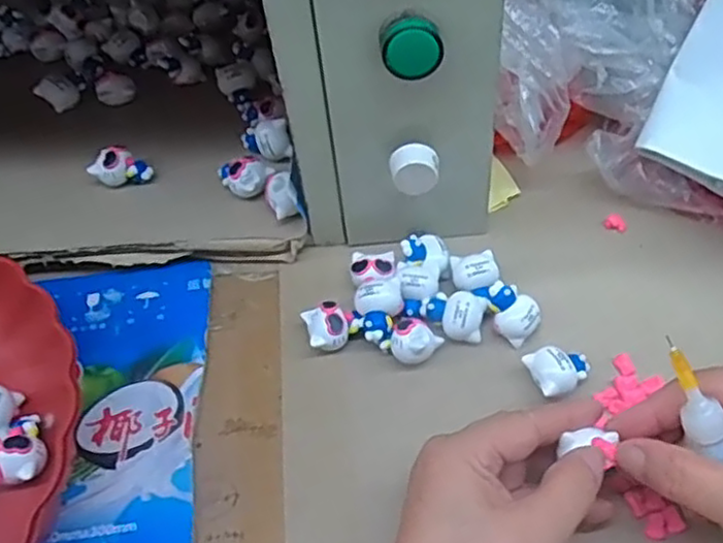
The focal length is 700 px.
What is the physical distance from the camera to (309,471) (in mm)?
343

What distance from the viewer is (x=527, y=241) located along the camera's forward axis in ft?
1.401

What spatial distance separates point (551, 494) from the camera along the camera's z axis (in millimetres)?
262

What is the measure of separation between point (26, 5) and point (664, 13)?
48.3 centimetres

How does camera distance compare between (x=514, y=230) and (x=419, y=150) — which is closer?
(x=419, y=150)

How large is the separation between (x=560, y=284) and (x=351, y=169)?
0.140 m

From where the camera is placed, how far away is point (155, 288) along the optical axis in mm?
421

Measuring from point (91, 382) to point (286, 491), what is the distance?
12.5 cm

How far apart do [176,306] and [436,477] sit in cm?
20.4

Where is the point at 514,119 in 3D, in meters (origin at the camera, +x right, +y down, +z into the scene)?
(0.097, -0.097, 0.443)

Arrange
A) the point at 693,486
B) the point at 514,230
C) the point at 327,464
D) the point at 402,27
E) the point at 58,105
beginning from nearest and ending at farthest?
1. the point at 693,486
2. the point at 402,27
3. the point at 327,464
4. the point at 514,230
5. the point at 58,105

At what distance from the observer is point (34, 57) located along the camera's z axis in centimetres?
54.6

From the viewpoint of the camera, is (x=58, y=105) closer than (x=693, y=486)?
No

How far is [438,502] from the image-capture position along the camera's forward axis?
0.264 metres

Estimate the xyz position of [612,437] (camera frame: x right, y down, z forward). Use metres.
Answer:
(0.107, 0.070, 0.294)

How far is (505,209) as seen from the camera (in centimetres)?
44.6

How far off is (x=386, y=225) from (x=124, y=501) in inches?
8.05

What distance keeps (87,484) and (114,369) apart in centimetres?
6.6

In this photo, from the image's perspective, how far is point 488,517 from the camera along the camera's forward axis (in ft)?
0.836

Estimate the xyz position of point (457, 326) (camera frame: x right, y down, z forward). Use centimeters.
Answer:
(5.1, 2.9, 37.2)

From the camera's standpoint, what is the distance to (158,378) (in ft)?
1.247

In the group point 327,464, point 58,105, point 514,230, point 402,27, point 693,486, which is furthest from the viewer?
point 58,105

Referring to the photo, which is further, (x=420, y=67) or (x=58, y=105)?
(x=58, y=105)
